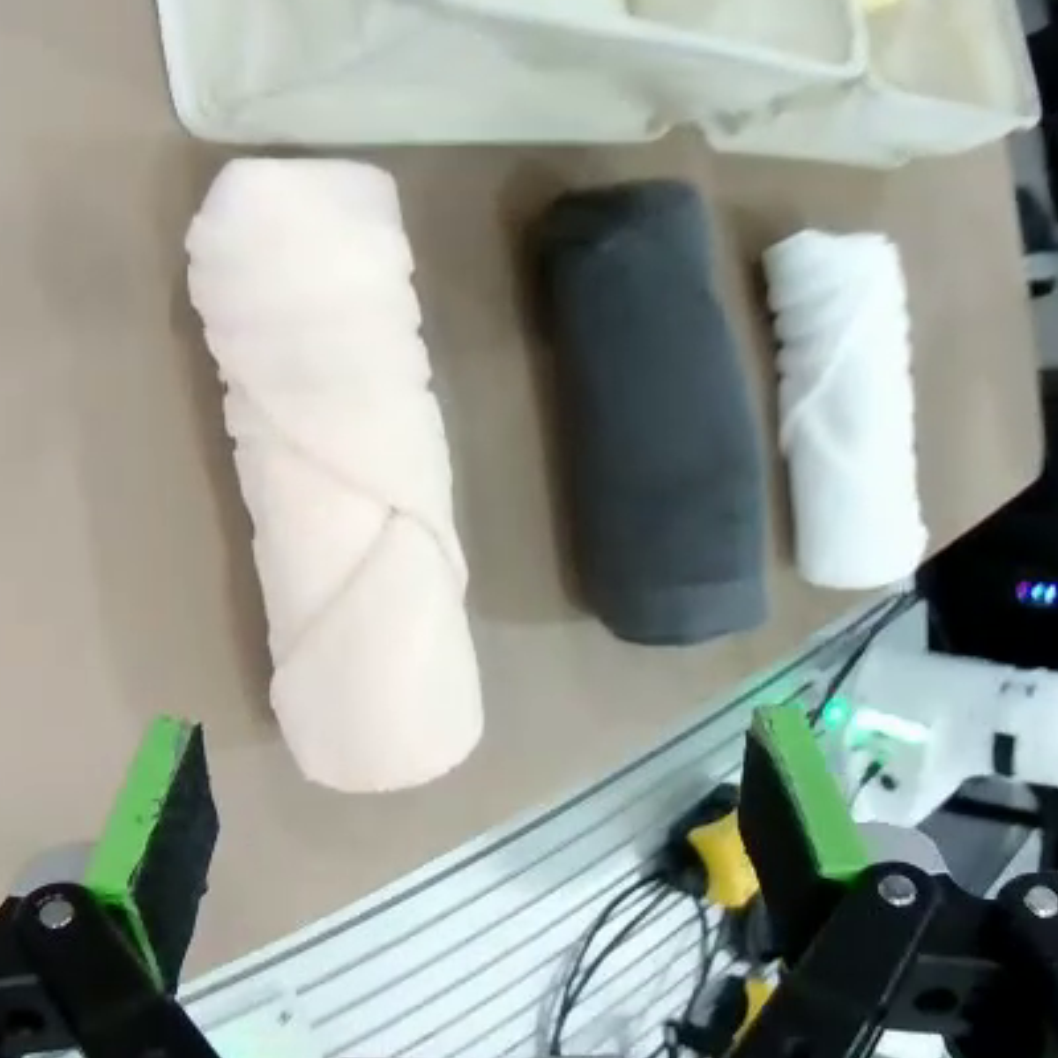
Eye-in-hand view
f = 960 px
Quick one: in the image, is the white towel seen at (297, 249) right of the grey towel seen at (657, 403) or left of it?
left
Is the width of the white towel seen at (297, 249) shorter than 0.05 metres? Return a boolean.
false
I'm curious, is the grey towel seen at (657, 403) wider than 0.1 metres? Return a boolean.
false
